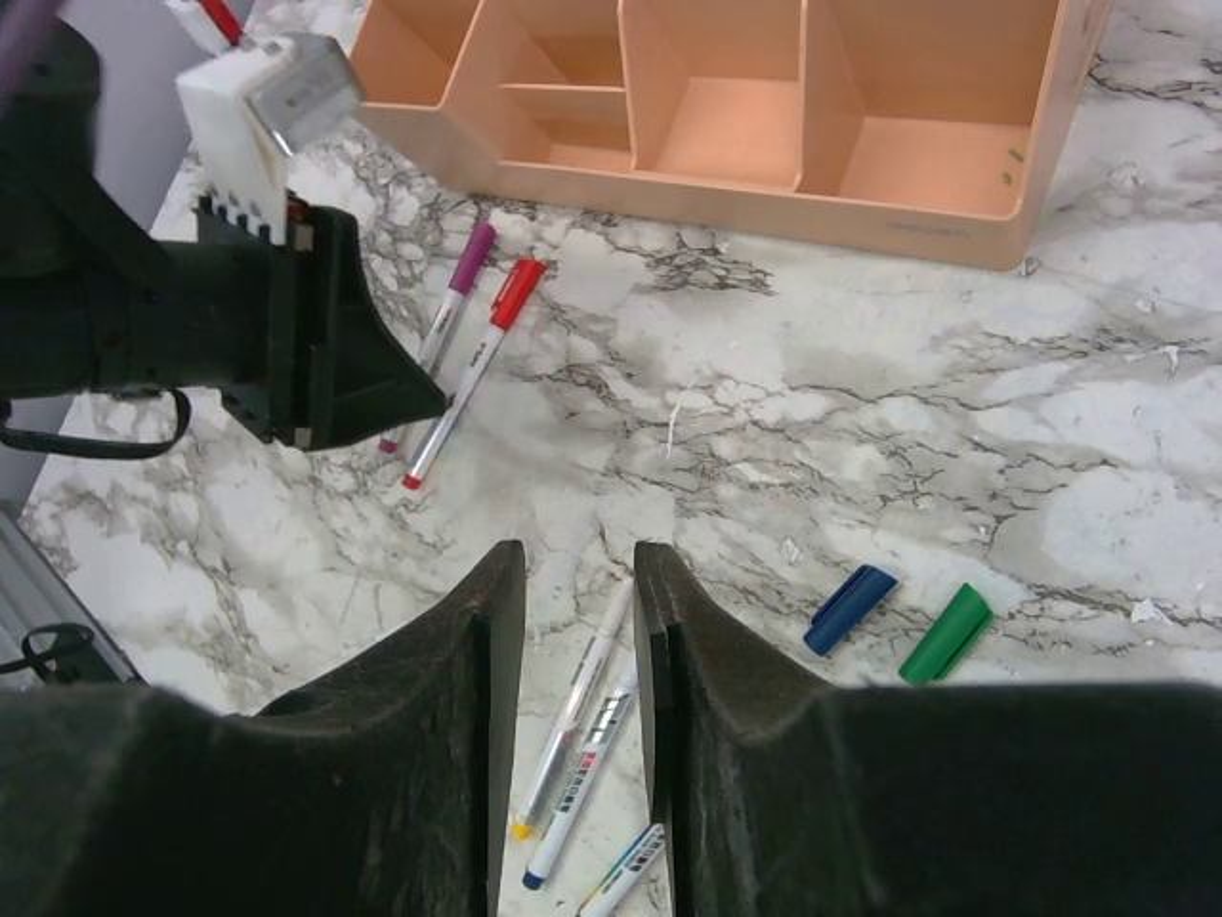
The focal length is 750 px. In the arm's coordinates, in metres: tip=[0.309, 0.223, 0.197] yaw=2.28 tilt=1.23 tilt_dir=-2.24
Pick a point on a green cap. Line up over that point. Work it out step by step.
Green cap: pixel (965, 619)
Where the gripper would land: (809, 620)
Error right in the image ~ 0.057 m
Error up in the image ~ -0.004 m
Image right, in the arm's axes = (cos(yaw), sin(yaw)) = (cos(2.28), sin(2.28)) = (-0.651, 0.759)
Image up, in the arm's axes = (-sin(yaw), cos(yaw)) = (-0.759, -0.651)
Move = error right * image right + error up * image up = 0.057 * (-0.651, 0.759) + (-0.004) * (-0.759, -0.651) = (-0.034, 0.046) m
Goal = tip + move = (0.309, 0.223) + (-0.034, 0.046) = (0.275, 0.269) m
Distance to move = sqrt((-0.034)**2 + 0.046**2) = 0.057 m
Lined up before moving (within 0.02 m)? 0.057 >= 0.02, so no
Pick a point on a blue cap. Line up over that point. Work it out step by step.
Blue cap: pixel (863, 591)
Where the gripper would land: (809, 620)
Error right in the image ~ 0.023 m
Error up in the image ~ 0.009 m
Image right, in the arm's axes = (cos(yaw), sin(yaw)) = (cos(2.28), sin(2.28)) = (-0.651, 0.759)
Image up, in the arm's axes = (-sin(yaw), cos(yaw)) = (-0.759, -0.651)
Move = error right * image right + error up * image up = 0.023 * (-0.651, 0.759) + 0.009 * (-0.759, -0.651) = (-0.022, 0.012) m
Goal = tip + move = (0.309, 0.223) + (-0.022, 0.012) = (0.287, 0.235) m
Distance to move = sqrt((-0.022)**2 + 0.012**2) = 0.025 m
Lined up before moving (within 0.02 m)? 0.025 >= 0.02, so no
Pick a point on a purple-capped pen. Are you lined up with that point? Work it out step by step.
Purple-capped pen: pixel (482, 239)
Where the gripper would land: (809, 620)
Error right in the image ~ -0.161 m
Error up in the image ~ 0.217 m
Image right, in the arm's axes = (cos(yaw), sin(yaw)) = (cos(2.28), sin(2.28)) = (-0.651, 0.759)
Image up, in the arm's axes = (-sin(yaw), cos(yaw)) = (-0.759, -0.651)
Move = error right * image right + error up * image up = -0.161 * (-0.651, 0.759) + 0.217 * (-0.759, -0.651) = (-0.060, -0.263) m
Goal = tip + move = (0.309, 0.223) + (-0.060, -0.263) = (0.249, -0.040) m
Distance to move = sqrt((-0.060)**2 + (-0.263)**2) = 0.270 m
Lined up (within 0.02 m)? 0.270 >= 0.02, so no
